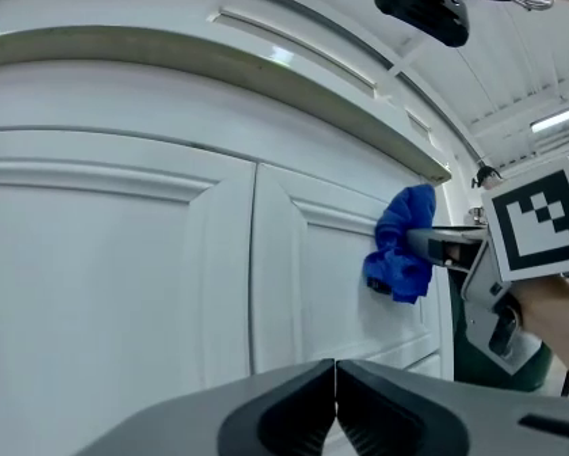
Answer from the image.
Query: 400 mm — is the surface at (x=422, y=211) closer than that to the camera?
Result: yep
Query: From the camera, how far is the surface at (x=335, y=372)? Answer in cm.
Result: It's about 8.6 cm away.
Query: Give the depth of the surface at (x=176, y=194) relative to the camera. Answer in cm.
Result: I'd estimate 16.4 cm.
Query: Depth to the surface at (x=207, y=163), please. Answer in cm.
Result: 17.9 cm.
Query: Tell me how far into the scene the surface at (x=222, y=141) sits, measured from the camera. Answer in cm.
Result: The depth is 19.0 cm.
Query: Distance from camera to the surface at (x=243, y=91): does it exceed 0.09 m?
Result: yep
